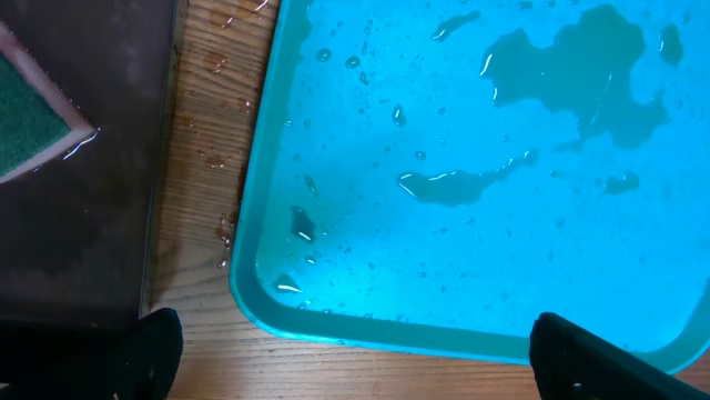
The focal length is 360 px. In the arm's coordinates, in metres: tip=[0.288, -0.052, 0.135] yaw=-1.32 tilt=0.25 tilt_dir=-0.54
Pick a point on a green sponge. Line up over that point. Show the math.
Green sponge: at (33, 128)
Where the gripper would land: (315, 192)
Offset right in the image ≈ -0.134 m
Offset up in the image ≈ 0.044 m
Image right, in the arm's axes = (cos(yaw), sin(yaw)) = (cos(-1.32), sin(-1.32)) = (0.248, -0.969)
Image up, in the arm's axes = (-sin(yaw), cos(yaw)) = (0.969, 0.248)
Move = offset right × image right + offset up × image up = -0.134 × (0.248, -0.969) + 0.044 × (0.969, 0.248) = (0.009, 0.141) m
Goal = tip + move = (0.288, -0.052) + (0.009, 0.141) = (0.297, 0.089) m
Distance to move = √(0.009² + 0.141²) = 0.141 m
Lined up to begin with (within 0.02 m)? 0.141 ≥ 0.02, so no
